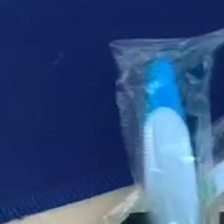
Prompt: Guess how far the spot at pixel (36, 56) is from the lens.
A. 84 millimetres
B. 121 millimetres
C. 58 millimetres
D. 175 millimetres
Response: B

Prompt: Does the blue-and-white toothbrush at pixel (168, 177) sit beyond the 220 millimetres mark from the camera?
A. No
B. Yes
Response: A

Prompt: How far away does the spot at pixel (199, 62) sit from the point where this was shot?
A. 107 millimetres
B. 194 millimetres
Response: A

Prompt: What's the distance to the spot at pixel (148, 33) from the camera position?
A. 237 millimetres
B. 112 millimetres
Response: B

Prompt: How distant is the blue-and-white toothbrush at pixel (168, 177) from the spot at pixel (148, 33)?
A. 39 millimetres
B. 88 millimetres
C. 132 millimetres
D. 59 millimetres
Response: A

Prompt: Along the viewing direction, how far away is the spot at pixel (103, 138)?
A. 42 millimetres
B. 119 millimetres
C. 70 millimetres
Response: B

